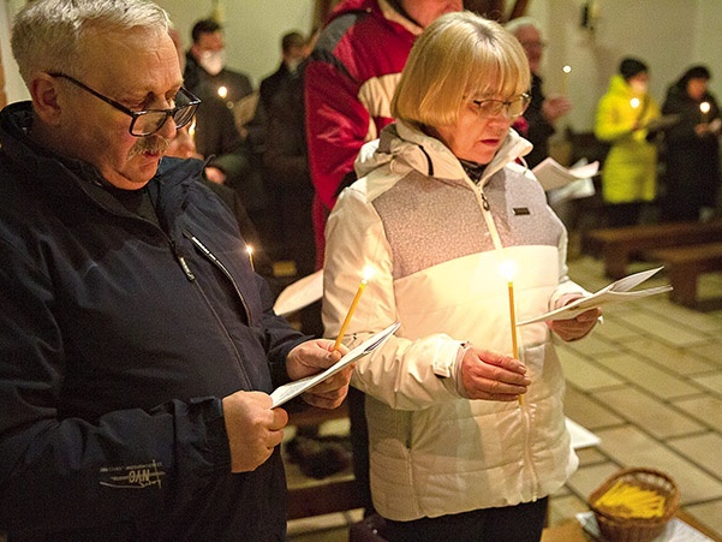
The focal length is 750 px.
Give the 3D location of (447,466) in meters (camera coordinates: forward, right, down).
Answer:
(1.61, 0.18, 0.42)

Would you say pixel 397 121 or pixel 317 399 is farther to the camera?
pixel 397 121

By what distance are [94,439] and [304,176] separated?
1982mm

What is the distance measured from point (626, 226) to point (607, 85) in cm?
133

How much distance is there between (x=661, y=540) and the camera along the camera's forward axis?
7.04 ft

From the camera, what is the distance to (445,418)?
1.61 metres

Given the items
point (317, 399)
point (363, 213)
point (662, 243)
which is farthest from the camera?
point (662, 243)

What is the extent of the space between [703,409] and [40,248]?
331 cm

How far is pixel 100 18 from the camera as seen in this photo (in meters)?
1.10

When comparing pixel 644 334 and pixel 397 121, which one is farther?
pixel 644 334

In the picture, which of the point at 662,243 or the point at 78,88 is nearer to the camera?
the point at 78,88

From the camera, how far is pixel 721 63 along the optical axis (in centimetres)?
666

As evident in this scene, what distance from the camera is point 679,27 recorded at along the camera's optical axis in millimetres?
6709

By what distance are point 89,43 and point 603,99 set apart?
5.75m

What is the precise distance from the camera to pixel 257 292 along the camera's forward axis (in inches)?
55.3

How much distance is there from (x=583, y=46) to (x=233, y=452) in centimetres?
613

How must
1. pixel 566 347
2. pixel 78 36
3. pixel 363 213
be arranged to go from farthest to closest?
pixel 566 347 → pixel 363 213 → pixel 78 36

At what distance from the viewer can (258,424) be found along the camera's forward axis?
1.11 metres

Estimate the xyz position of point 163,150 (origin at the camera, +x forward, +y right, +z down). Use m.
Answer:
(1.20, -0.31, -0.19)

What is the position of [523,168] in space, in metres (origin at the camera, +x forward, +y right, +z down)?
(1.79, 0.39, -0.24)

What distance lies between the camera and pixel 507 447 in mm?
1636

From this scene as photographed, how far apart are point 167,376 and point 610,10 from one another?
6.22 m

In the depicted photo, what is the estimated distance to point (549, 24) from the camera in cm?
590
